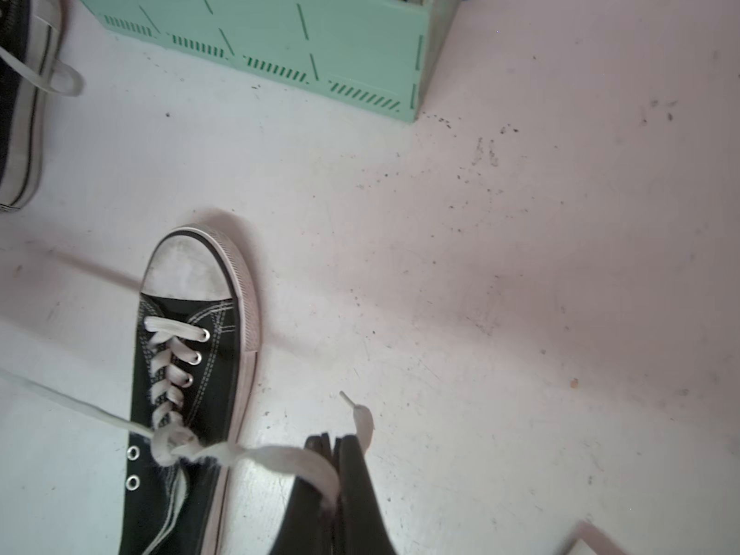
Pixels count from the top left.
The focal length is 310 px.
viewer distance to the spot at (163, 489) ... 20 cm
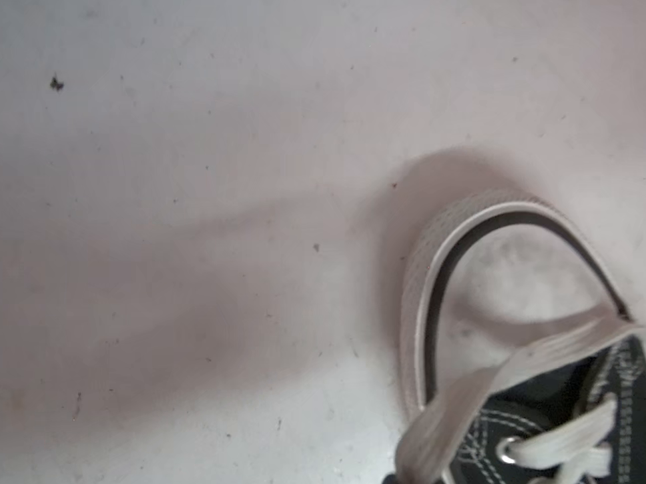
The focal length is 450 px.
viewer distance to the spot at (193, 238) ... 16 cm
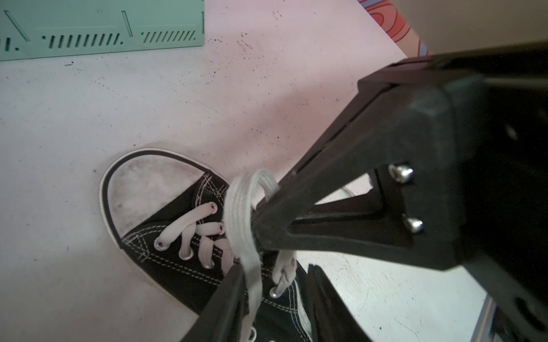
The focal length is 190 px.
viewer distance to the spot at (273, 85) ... 28 cm
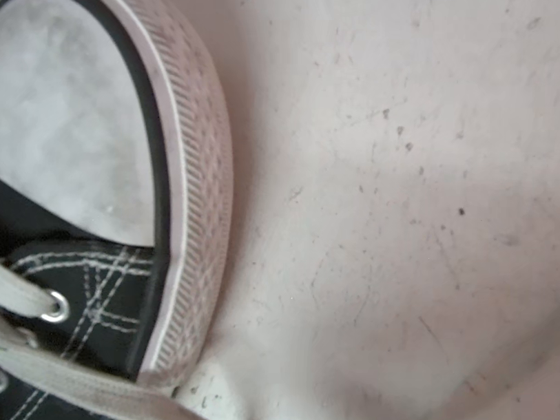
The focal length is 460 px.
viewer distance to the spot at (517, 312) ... 11 cm
